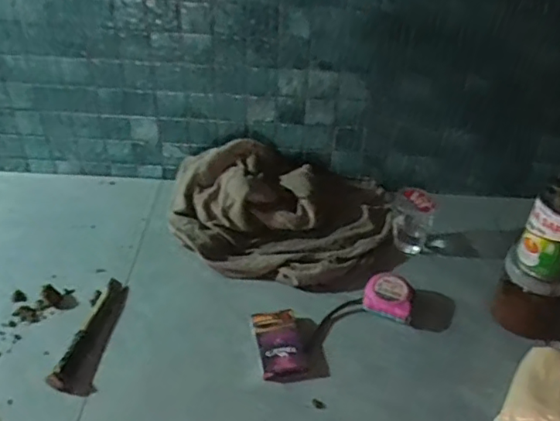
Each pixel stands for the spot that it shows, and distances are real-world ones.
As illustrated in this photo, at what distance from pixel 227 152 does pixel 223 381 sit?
1.277 feet

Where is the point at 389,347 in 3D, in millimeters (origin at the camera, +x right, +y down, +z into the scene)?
(149, 185, 783)

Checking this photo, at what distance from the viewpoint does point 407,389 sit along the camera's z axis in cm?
72.8

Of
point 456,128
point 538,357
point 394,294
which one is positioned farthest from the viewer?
point 456,128

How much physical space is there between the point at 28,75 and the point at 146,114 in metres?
0.199

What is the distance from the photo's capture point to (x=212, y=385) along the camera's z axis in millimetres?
730

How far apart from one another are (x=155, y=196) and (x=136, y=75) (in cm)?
21.3

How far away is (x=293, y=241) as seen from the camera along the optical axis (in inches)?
36.27

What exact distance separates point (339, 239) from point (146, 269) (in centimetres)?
30.4

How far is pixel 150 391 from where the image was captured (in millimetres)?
724

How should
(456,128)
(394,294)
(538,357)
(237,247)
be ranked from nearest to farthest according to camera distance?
(538,357) < (394,294) < (237,247) < (456,128)

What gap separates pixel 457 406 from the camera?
0.719m

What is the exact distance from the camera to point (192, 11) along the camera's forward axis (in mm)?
876

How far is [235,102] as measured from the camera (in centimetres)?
96.9

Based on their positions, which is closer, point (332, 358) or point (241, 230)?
point (332, 358)

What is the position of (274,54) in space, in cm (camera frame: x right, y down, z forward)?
(-0.9, -24.5, 90.6)

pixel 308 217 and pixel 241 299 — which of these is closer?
pixel 241 299

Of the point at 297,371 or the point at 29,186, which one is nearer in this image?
the point at 297,371

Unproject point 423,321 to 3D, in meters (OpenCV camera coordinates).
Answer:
(0.201, 0.156, 0.810)

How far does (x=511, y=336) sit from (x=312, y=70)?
0.500m

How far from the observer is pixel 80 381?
2.354 ft

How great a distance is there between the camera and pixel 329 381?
0.731 metres

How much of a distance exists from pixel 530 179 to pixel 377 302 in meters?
0.497
